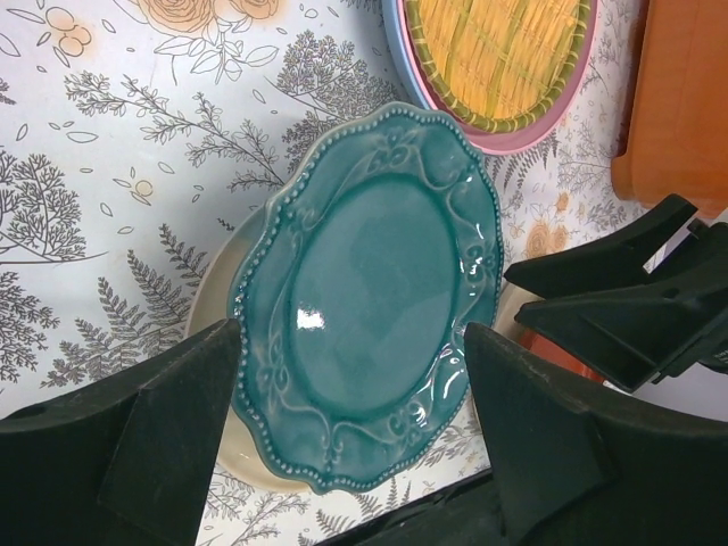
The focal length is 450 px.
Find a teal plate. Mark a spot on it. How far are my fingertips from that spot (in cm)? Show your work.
Where the fingertips would meet: pixel (351, 331), depth ≈ 14.9 cm
Teal plate: pixel (375, 261), depth ≈ 23.8 cm
Ahead = object depth - fingertip depth = 23.8 - 14.9 = 8.9 cm
Right of the fingertips ≈ 1.2 cm
Down from the fingertips ≈ -2.7 cm
Straight-line distance = √(ahead² + right² + down²) = √(8.9² + 1.2² + (-2.7)²) = 9.4 cm
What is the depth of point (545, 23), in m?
0.322
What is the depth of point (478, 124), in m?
0.294
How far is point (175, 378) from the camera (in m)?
0.098
